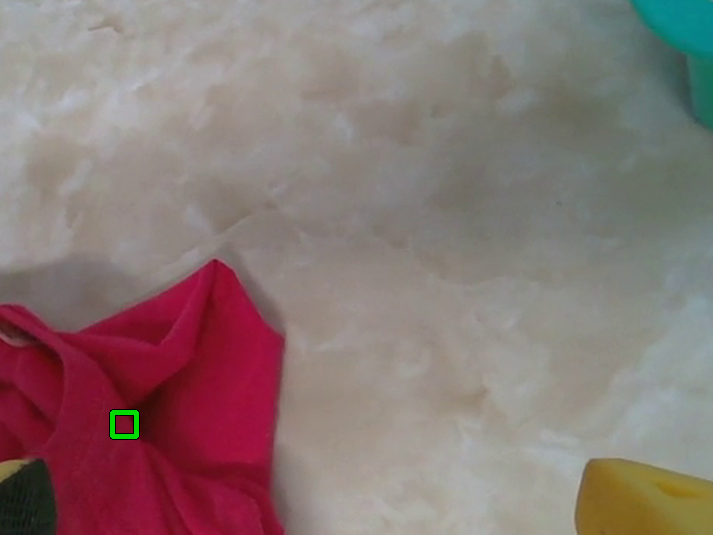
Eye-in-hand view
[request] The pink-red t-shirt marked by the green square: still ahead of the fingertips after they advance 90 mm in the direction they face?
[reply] Yes
